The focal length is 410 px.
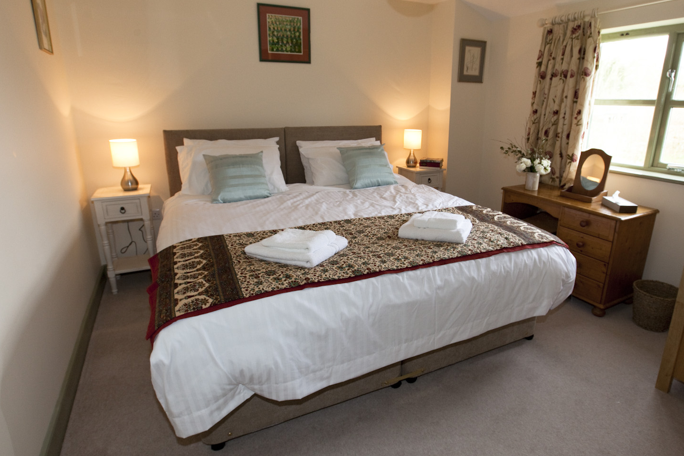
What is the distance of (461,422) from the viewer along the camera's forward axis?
6.27 feet

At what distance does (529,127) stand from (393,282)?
9.00ft

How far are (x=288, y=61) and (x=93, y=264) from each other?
2.36 metres

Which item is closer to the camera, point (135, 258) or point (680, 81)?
point (680, 81)

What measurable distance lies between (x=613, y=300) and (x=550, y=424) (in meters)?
1.43

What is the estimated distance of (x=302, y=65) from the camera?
12.6 ft

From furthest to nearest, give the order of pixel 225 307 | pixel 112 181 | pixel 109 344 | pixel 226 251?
pixel 112 181 > pixel 109 344 > pixel 226 251 > pixel 225 307

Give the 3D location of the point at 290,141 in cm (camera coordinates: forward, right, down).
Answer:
(382, -46, -80)

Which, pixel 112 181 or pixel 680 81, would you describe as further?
pixel 112 181

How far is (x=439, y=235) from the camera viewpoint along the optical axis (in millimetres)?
2115

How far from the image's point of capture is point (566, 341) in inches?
98.9

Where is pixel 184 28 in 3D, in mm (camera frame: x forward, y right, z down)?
(3430, -1285, -1646)

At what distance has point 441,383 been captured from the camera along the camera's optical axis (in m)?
2.17

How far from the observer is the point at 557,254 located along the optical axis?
2167mm

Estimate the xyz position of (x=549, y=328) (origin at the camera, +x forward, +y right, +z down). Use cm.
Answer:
(265, 139, 68)

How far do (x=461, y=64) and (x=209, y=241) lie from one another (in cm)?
312

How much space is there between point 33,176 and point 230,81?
6.26ft

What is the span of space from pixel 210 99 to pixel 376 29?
69.2 inches

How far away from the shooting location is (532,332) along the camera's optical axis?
2.48m

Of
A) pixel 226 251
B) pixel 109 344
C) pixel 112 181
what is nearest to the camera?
pixel 226 251

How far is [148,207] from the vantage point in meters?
3.26

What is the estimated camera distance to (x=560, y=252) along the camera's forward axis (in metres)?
2.19

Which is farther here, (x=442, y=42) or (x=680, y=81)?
(x=442, y=42)
